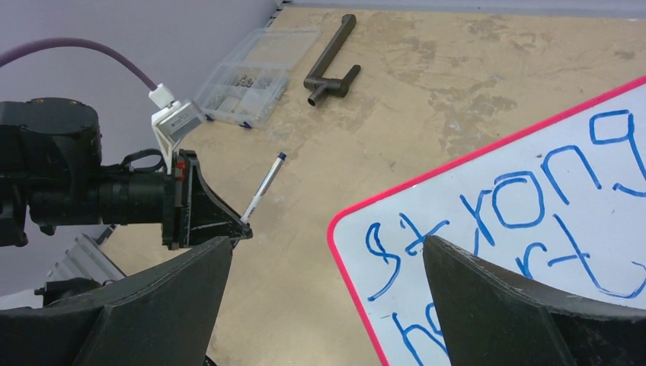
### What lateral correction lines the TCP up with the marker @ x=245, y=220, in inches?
left by 3.9 inches

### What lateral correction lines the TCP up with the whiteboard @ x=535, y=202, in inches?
right by 6.5 inches

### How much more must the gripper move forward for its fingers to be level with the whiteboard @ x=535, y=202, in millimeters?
88 millimeters

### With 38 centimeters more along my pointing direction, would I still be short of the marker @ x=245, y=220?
no

